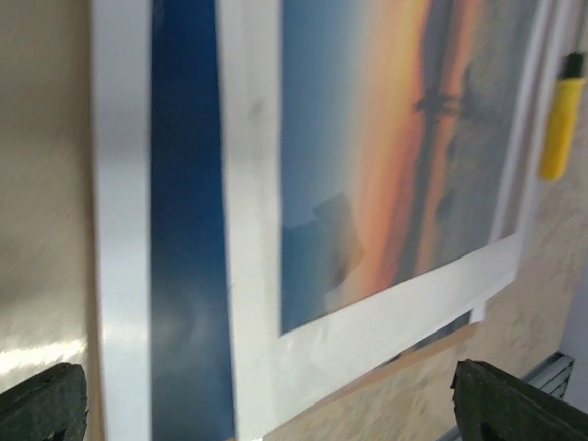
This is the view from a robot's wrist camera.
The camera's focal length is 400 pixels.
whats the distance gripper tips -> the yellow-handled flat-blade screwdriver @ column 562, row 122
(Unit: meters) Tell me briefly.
Looks like 0.354 m.
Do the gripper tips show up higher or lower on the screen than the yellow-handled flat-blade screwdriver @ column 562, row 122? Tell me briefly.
The gripper tips are lower in the photo.
